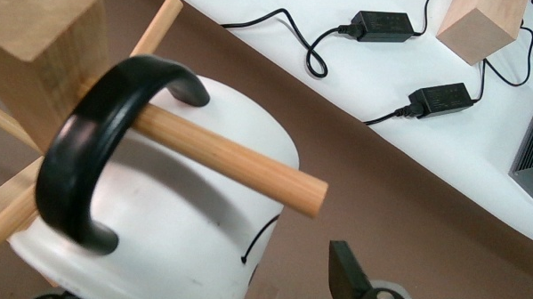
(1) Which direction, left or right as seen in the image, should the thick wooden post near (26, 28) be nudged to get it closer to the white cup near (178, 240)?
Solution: right
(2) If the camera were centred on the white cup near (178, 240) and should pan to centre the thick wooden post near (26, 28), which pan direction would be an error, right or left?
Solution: right
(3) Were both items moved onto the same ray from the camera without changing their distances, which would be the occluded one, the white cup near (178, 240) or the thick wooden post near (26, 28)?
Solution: the white cup
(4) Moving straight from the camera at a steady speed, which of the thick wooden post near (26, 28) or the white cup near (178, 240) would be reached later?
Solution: the white cup
